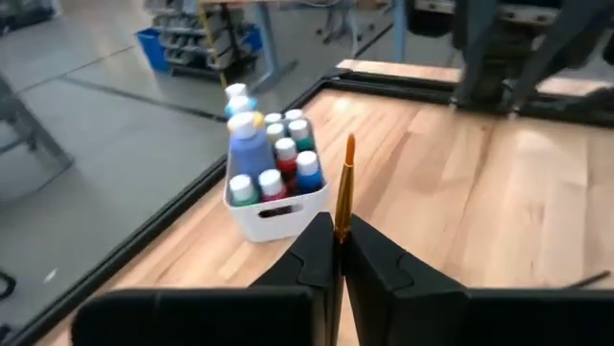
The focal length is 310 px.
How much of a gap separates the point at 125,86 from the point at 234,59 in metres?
1.33

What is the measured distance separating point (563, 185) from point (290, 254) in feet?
1.72

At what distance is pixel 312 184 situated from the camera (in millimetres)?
414

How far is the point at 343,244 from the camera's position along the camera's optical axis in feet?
0.31

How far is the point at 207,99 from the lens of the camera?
2866 mm

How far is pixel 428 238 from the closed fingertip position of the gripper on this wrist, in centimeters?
33.7

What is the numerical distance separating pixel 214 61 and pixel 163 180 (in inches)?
56.20

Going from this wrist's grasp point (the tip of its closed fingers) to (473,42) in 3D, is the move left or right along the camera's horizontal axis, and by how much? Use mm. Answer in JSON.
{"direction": "right", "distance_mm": 114}

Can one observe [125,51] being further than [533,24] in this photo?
Yes

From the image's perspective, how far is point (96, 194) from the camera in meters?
1.98

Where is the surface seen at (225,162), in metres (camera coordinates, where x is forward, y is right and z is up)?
(0.576, -0.155, 0.024)

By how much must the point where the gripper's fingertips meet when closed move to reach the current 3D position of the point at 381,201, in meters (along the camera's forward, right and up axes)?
(0.360, 0.098, -0.019)

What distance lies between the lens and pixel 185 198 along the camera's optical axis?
0.51m

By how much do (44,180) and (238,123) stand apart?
2.54 meters

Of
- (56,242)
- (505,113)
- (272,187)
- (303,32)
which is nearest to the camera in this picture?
(272,187)

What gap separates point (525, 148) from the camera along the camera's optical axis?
1.686ft

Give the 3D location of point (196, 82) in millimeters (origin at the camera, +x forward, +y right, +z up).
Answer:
(3227, -1182, 974)

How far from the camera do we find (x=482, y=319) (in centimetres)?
3.5

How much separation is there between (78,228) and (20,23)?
5701 mm

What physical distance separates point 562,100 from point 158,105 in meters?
3.05

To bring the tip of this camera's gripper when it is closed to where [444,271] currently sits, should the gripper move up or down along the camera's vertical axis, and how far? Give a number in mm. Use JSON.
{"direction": "down", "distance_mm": 95}

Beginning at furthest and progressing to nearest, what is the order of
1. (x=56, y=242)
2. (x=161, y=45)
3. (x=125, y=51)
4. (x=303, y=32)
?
(x=125, y=51), (x=303, y=32), (x=161, y=45), (x=56, y=242)

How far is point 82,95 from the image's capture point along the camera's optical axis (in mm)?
3327

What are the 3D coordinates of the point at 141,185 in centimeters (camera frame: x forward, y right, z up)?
(200.1, -108.8, -6.0)

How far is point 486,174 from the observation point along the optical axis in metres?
0.48

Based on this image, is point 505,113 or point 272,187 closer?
point 272,187
